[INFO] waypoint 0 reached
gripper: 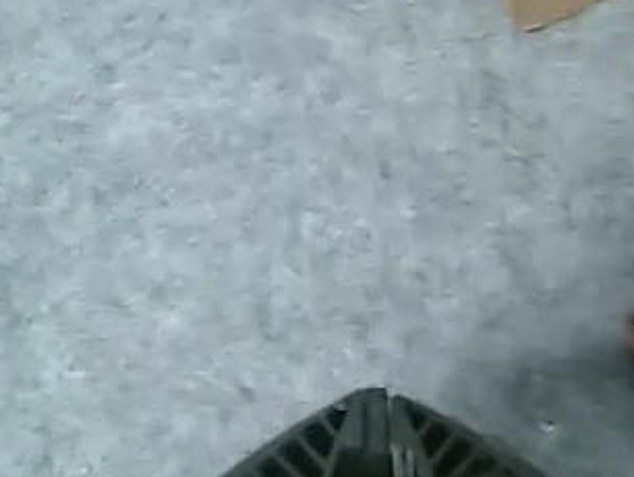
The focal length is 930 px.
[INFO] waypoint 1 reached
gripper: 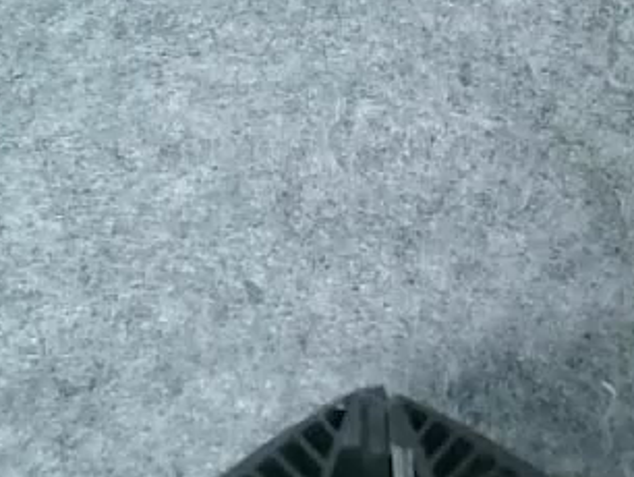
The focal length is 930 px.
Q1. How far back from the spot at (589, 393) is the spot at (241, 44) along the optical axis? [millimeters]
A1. 39 mm

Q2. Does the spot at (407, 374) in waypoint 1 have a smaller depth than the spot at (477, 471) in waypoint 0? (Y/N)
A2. N

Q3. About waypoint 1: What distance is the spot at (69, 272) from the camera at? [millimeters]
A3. 187 mm

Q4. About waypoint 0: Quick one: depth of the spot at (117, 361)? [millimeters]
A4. 232 mm

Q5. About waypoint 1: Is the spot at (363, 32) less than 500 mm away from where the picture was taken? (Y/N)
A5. Y

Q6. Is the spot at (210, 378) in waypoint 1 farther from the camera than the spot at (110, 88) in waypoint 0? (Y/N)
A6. N

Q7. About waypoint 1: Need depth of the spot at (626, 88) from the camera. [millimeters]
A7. 194 mm

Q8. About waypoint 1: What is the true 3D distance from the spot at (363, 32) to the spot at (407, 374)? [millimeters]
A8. 78 mm

